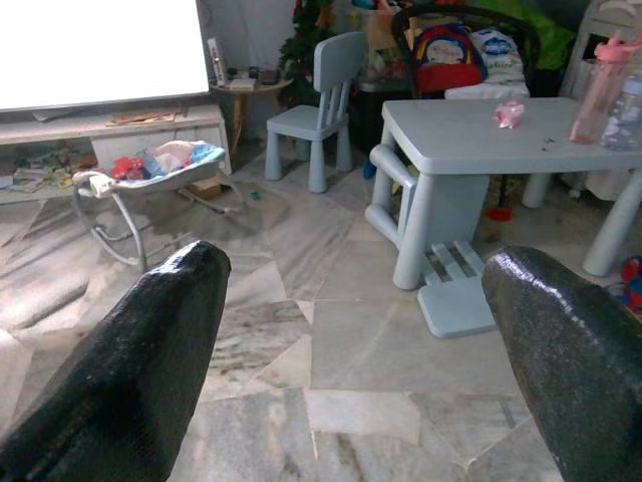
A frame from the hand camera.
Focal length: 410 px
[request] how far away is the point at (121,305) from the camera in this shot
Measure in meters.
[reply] 0.069 meters.
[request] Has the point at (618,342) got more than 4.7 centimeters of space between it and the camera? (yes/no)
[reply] Yes.
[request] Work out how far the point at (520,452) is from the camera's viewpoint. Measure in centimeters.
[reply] 89.7 centimeters.
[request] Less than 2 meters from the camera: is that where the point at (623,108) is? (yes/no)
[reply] Yes.
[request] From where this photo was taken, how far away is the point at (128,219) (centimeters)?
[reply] 123.6 centimeters.
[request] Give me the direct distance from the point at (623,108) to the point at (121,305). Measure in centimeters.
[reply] 133.2 centimeters.
